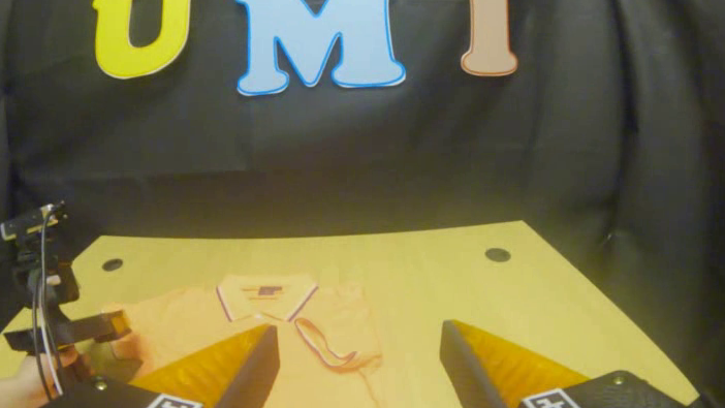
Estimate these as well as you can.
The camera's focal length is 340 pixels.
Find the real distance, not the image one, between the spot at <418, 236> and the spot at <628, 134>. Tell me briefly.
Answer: About 606 millimeters apart.
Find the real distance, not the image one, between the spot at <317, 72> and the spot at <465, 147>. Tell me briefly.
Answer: About 360 millimeters apart.
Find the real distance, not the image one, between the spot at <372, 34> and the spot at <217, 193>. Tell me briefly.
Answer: About 510 millimeters apart.
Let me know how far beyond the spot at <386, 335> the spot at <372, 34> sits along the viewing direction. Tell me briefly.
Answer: The spot at <372, 34> sits 142 millimeters further back.
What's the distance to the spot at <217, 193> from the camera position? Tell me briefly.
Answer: The depth is 689 millimeters.
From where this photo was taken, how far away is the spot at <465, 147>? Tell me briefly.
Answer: Approximately 684 millimeters.
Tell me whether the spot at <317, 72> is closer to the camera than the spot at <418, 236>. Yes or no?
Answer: yes
